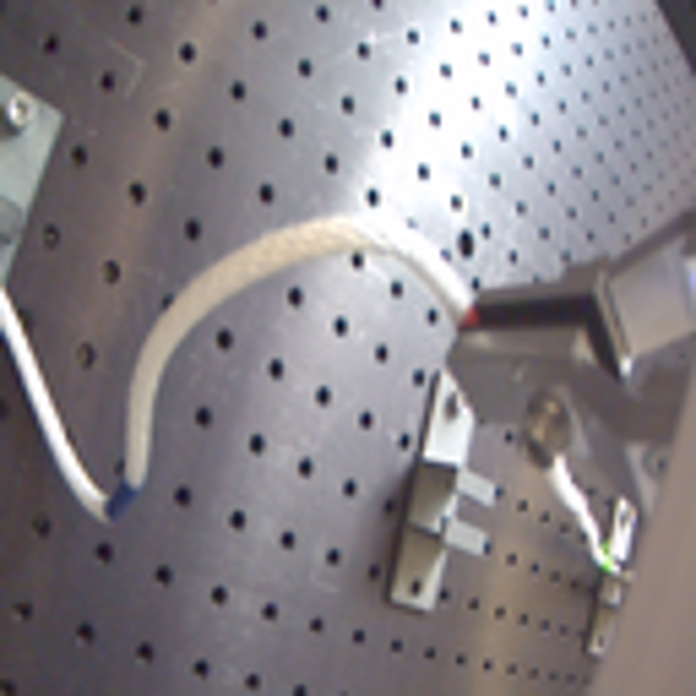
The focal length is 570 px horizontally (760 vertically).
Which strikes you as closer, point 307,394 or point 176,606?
point 176,606

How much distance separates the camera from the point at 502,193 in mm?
320

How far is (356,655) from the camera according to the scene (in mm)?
259

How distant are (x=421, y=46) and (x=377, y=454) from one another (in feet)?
0.53

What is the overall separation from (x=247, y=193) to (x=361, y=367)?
0.08m

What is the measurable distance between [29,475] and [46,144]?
8.8 cm

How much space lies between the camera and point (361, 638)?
10.54 inches

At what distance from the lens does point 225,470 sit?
22.3cm

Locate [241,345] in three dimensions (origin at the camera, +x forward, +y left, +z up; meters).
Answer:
(0.228, 0.045, 0.002)

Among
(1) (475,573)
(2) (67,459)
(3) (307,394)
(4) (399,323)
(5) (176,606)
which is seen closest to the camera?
(2) (67,459)

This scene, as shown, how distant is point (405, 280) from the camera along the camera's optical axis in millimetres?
277

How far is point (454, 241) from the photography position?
29.6 cm

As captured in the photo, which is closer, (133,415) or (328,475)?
(133,415)

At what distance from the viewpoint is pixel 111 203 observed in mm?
197

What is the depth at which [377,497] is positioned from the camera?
0.875ft

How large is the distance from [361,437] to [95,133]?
5.97 inches

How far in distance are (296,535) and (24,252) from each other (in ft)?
0.46

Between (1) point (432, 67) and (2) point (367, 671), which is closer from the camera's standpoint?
(2) point (367, 671)

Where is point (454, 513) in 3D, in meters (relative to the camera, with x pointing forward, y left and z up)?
(0.295, -0.053, -0.064)

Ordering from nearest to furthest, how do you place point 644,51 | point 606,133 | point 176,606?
1. point 176,606
2. point 606,133
3. point 644,51

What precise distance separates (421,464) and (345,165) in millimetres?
114

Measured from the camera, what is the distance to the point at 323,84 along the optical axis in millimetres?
250

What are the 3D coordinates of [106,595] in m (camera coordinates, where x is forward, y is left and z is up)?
(0.194, 0.093, -0.069)
